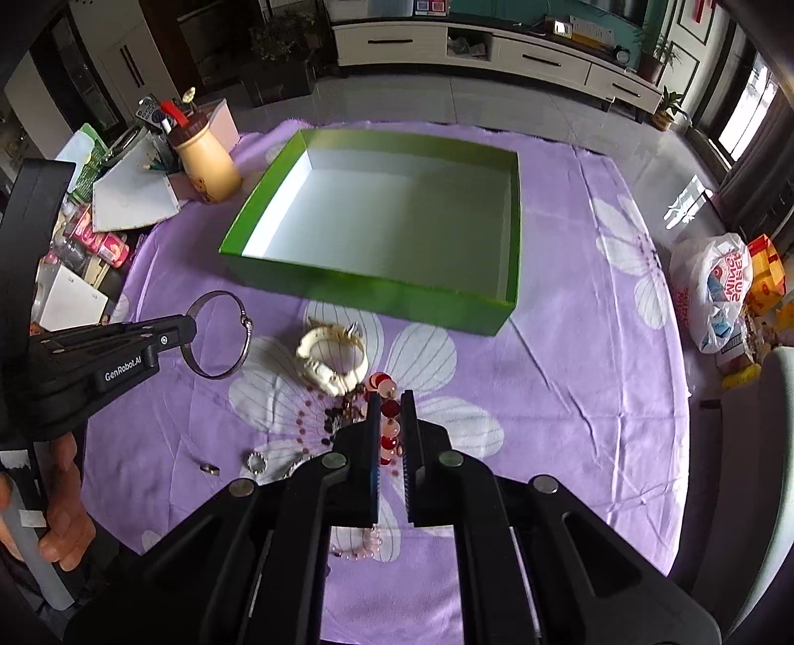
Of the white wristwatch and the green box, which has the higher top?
The green box.
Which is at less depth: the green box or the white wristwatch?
The white wristwatch.
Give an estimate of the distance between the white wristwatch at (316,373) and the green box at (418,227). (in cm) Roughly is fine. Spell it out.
Twenty centimetres.
